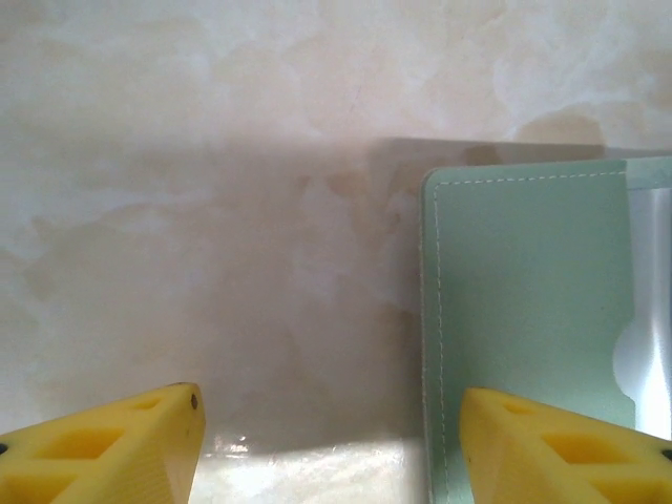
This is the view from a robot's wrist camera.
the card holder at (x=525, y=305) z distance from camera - 104 mm
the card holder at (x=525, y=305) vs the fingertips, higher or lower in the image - Higher
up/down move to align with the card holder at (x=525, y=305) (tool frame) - Up: 15 mm
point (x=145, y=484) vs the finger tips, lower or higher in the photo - Lower
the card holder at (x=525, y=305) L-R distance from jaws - Right: 49 mm
